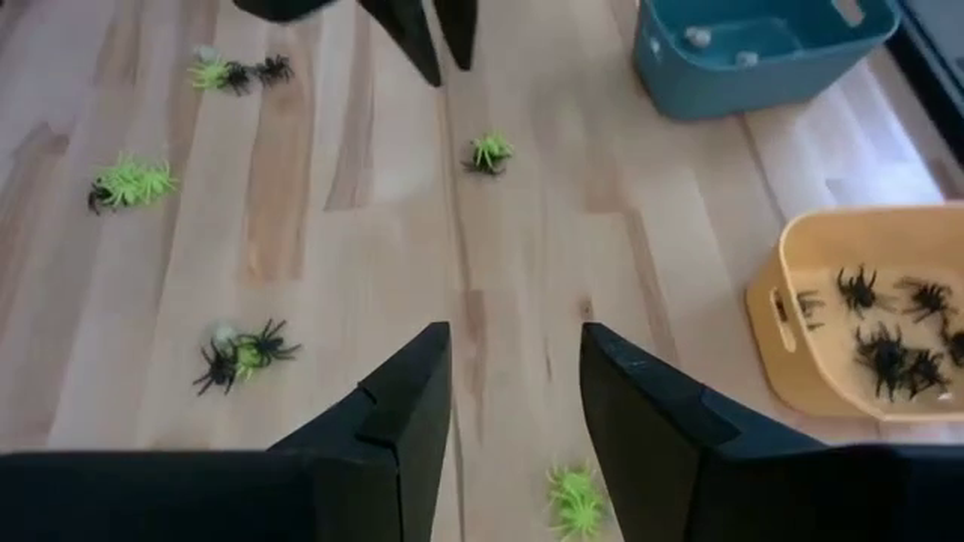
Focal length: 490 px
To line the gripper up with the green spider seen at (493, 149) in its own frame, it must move 1.2 cm up.
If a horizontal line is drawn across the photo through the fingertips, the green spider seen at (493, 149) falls above it.
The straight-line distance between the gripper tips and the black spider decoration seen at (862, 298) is 28.1 cm.
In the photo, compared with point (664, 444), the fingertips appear higher.
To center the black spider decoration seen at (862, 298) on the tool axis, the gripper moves 21.7 cm right and 6.3 cm down.
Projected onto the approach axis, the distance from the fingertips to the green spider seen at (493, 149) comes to 24.7 cm.
